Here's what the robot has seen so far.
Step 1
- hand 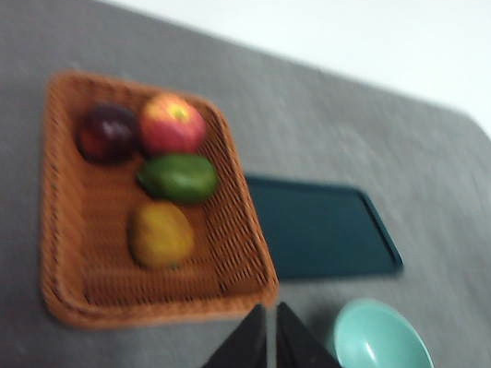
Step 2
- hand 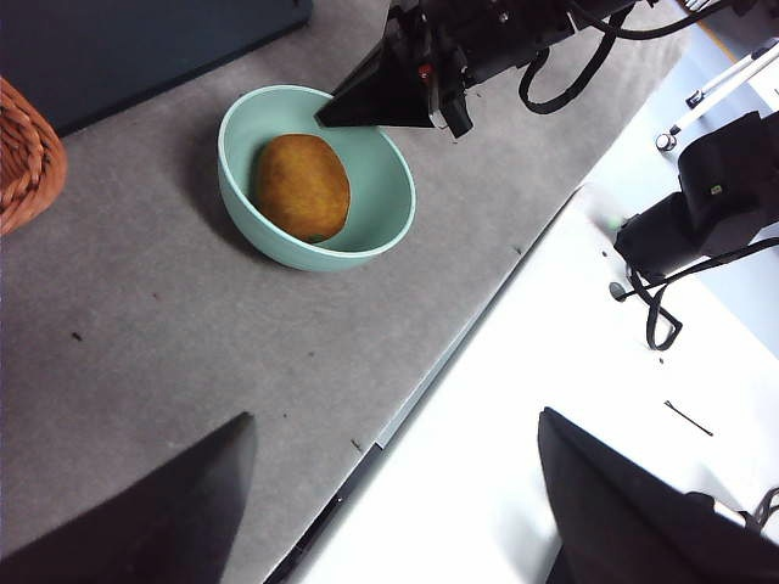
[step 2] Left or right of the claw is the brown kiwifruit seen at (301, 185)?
Left, as far as I can tell.
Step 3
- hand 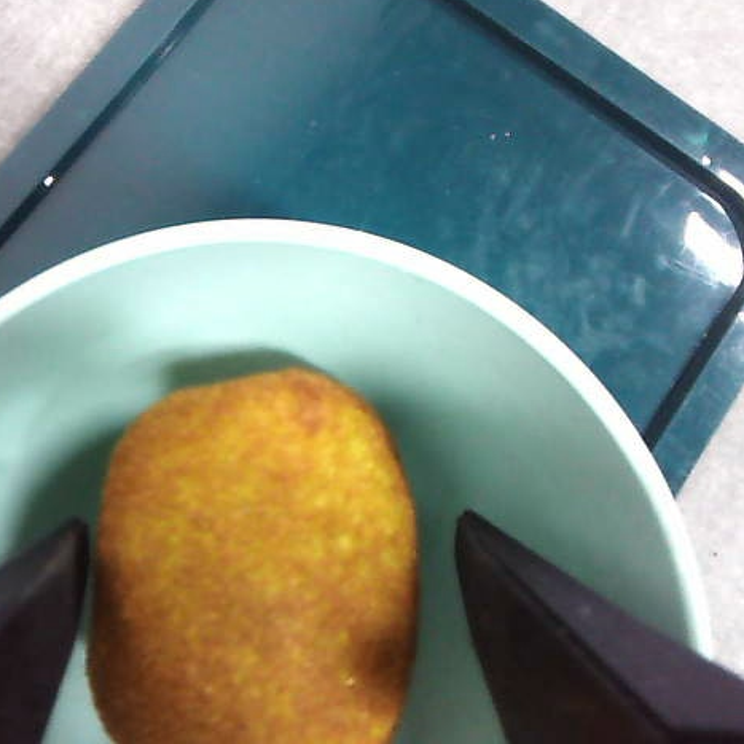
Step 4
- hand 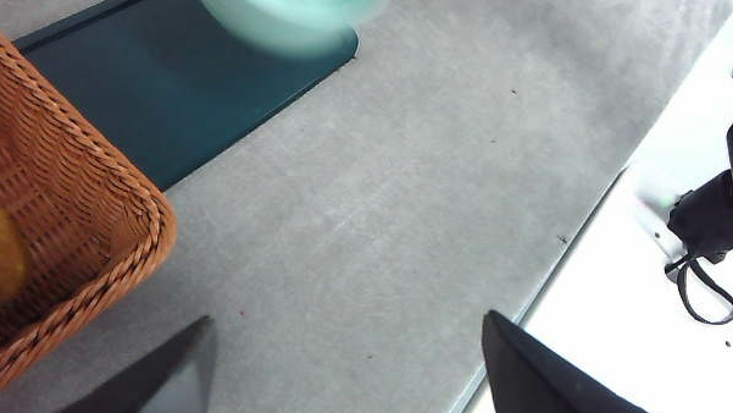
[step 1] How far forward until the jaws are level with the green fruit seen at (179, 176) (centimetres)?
That'd be 31.1cm.
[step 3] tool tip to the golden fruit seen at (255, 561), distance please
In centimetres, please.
About 1.7cm straight-line.
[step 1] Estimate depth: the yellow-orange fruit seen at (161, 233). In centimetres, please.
The depth is 37.7cm.
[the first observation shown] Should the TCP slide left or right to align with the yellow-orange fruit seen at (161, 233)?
That's left.
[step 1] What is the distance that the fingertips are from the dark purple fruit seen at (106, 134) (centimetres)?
35.0cm from the fingertips.
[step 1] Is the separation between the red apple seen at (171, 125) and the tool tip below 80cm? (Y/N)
Y
